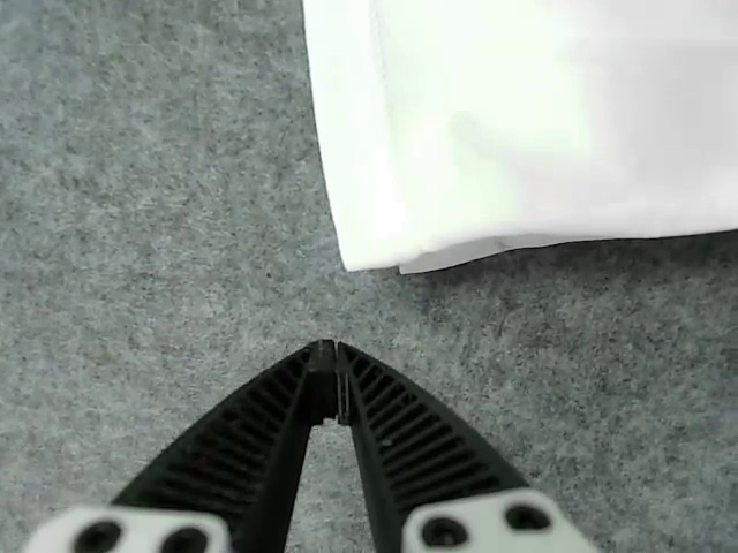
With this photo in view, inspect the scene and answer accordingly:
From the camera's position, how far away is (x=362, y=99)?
144 mm

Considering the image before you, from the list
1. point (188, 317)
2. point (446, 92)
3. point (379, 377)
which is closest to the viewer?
point (379, 377)

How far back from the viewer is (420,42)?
0.456ft

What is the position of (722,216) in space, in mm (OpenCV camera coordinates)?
(98, -15, 140)

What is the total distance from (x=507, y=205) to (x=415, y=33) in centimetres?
5.2

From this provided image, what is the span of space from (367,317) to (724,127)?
0.11m

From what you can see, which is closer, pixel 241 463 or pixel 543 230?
pixel 241 463

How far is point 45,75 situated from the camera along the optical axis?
155mm

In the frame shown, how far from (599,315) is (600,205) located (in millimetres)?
32

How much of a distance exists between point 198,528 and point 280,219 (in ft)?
0.33

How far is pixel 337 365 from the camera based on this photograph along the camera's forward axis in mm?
126

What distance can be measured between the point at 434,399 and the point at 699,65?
4.28 inches

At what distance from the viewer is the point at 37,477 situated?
0.639 ft

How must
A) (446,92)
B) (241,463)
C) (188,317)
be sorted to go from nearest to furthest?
(241,463) < (446,92) < (188,317)

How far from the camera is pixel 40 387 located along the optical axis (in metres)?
0.18

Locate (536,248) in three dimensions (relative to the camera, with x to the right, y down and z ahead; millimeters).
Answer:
(52, -7, 151)

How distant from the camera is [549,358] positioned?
0.16 metres

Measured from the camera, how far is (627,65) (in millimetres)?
135

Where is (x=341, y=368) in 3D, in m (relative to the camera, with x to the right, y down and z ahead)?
(-0.003, 0.023, 0.123)

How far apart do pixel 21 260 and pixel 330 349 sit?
112mm

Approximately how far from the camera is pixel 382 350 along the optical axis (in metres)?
0.16

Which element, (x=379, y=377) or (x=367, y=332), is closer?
(x=379, y=377)

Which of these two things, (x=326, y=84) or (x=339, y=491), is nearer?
(x=326, y=84)
